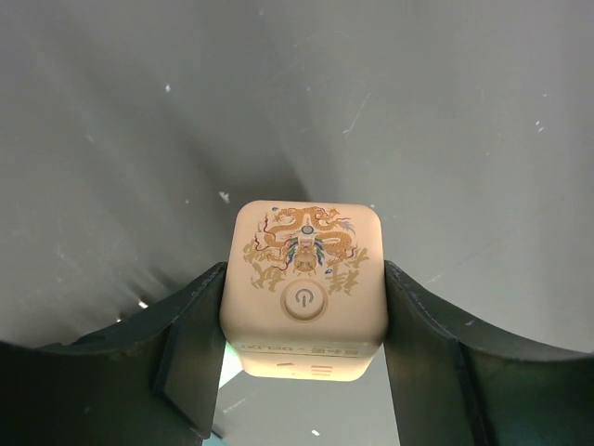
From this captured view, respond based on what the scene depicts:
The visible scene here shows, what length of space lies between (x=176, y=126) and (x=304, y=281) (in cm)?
8.6

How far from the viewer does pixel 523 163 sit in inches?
8.40

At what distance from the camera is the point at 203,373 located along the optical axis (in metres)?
0.108

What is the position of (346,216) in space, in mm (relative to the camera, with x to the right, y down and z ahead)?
(17, -3, 136)

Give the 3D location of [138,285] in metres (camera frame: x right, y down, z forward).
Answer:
(-0.079, 0.030, 0.174)

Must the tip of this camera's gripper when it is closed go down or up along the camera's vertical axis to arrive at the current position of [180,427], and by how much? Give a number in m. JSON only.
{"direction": "down", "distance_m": 0.031}

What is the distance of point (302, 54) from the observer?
0.508 ft

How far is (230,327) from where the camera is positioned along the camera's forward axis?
118 mm

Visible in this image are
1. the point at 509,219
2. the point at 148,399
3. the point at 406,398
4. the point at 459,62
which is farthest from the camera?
the point at 509,219

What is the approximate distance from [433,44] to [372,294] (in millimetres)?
124

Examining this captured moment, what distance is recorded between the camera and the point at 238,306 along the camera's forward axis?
4.67 inches

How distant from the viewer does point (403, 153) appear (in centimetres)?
18.8

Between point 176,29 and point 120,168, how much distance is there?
0.198 feet

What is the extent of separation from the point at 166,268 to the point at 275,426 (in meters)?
0.140

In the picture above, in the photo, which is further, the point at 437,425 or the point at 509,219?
the point at 509,219

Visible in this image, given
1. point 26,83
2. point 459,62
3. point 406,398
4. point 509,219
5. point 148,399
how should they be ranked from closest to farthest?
point 148,399
point 406,398
point 26,83
point 459,62
point 509,219

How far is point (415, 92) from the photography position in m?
0.176

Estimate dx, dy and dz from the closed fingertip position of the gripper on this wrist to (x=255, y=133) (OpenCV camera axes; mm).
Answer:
(-22, -59, 13)

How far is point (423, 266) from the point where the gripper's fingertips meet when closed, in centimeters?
10.5

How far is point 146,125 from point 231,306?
0.084m

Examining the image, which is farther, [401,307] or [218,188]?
[218,188]

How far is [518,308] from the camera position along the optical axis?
0.875ft

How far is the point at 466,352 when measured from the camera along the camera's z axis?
0.064 meters

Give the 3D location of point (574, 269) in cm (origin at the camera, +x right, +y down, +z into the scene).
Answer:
(20.4, 3.5, 26.8)

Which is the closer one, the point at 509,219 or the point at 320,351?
the point at 320,351

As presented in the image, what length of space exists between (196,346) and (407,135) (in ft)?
0.466

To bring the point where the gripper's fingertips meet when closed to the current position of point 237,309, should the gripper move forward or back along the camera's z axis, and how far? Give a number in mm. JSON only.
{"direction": "back", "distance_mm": 31}
